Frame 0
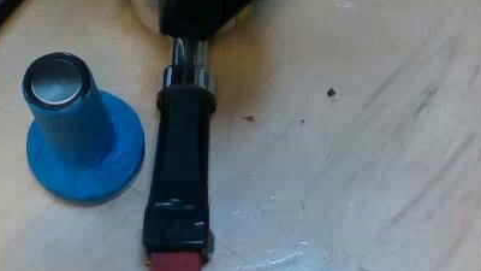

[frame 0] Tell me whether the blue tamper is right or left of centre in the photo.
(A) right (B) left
B
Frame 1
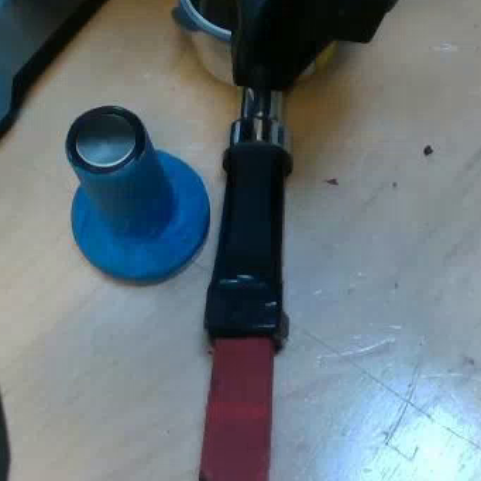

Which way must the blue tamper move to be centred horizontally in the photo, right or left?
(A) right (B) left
A
